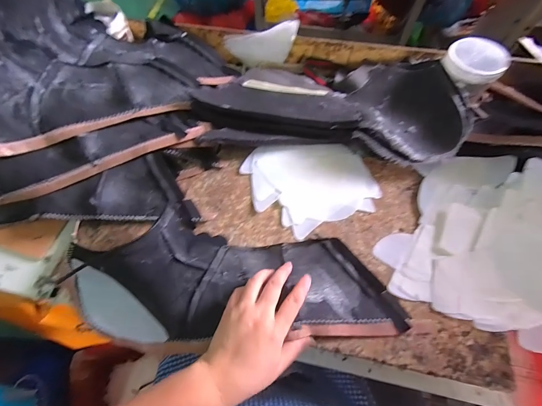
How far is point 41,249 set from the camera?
1.380 ft

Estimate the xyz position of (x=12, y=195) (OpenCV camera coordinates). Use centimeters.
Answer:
(-38.4, -1.2, 40.3)

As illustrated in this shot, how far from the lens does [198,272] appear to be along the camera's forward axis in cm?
35.1

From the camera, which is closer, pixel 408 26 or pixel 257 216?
pixel 257 216

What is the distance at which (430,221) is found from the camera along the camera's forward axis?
0.391 m

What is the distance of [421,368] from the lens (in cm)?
31.8

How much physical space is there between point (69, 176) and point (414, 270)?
0.512 m

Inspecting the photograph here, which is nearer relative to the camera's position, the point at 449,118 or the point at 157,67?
the point at 449,118

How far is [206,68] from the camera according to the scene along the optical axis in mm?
545

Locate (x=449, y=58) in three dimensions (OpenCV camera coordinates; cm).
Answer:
(29.2, -23.7, 44.4)

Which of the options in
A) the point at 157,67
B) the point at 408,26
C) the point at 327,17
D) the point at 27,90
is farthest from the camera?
the point at 327,17

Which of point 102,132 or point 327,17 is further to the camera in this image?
point 327,17

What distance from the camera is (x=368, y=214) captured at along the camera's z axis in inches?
16.06

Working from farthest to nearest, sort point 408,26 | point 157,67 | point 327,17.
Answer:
point 327,17
point 408,26
point 157,67

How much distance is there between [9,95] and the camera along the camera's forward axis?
0.373 m

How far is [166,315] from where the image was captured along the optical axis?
35.1cm

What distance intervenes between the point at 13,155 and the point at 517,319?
704 millimetres

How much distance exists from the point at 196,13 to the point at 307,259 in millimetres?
1834

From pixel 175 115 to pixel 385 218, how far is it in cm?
37.7

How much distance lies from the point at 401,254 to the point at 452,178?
0.491 ft

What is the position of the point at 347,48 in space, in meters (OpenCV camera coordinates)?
(0.150, -0.302, 0.530)

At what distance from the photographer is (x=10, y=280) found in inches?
15.95

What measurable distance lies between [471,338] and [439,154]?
25.8cm
